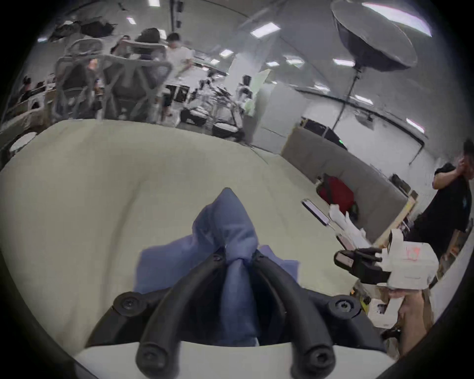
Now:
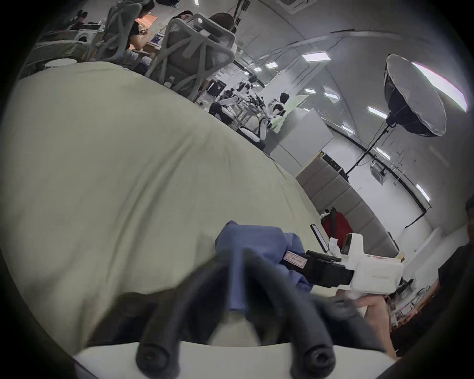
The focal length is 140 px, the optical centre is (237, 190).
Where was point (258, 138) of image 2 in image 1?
[236, 128]
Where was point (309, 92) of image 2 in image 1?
[271, 66]
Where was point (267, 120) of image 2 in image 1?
[238, 107]
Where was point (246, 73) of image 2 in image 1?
[205, 69]
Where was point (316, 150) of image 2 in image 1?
[294, 119]
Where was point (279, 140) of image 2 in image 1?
[257, 122]
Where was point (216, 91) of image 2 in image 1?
[181, 96]
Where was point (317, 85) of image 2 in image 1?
[276, 56]
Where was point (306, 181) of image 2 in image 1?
[291, 155]
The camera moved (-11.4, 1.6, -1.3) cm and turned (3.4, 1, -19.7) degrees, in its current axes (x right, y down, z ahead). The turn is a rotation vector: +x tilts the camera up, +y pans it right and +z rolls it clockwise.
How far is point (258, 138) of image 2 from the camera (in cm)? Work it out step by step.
In image 1: (236, 128)
Lens distortion: small
Without the rotation = (236, 128) rotated by (-3.4, -1, 19.7) degrees = (253, 140)
Disparity in x = 253 - 258 = -5 px, too small to triangulate
Depth ≈ 290.4 cm
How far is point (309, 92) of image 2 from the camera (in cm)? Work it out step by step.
In image 1: (271, 66)
Lens distortion: too large to triangulate
Depth ≈ 527.2 cm
